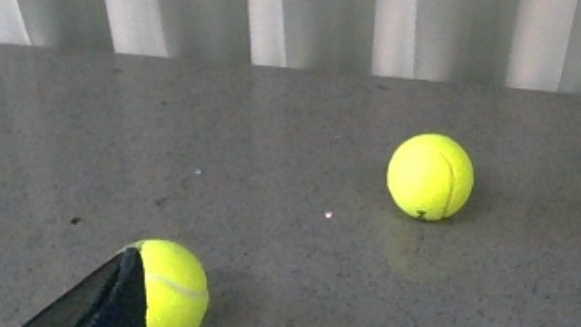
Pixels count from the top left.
Prompt: Would the robot find the ball at (x=428, y=170) too wide for its fingers, which open to 15 cm? Answer yes or no.
Response: No

Prompt: Which horizontal direction should the ball at (x=428, y=170) be moved so that it is in the centre of the image, not off to one side?
Response: Left

